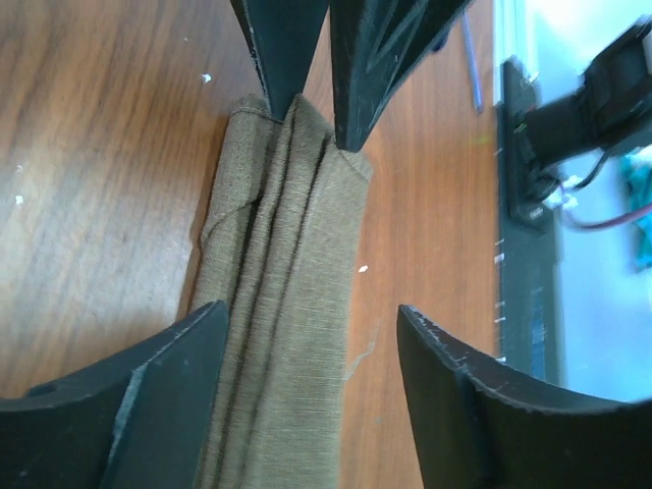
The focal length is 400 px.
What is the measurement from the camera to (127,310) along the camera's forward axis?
0.531 ft

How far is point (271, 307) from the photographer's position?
0.575 feet

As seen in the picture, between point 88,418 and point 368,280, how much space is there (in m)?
0.198

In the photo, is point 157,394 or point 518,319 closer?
point 157,394

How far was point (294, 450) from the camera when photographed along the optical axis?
17.7cm

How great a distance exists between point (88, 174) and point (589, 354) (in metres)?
0.504

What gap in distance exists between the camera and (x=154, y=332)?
167 millimetres

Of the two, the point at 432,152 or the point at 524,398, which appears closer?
the point at 524,398

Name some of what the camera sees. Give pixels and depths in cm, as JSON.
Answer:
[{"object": "cloth", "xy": [285, 295], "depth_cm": 18.1}]

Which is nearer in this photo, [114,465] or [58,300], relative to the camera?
[114,465]

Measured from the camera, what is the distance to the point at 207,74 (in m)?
0.206

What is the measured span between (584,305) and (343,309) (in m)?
0.386

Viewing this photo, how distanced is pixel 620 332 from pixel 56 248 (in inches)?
24.73

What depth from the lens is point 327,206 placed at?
0.212m

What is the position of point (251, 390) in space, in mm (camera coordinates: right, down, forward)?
(-35, 62, 171)

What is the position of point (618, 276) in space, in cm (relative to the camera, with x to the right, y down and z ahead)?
(41.2, 4.1, 56.4)

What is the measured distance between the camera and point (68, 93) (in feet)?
0.533

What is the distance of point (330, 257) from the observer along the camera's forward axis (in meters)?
0.206
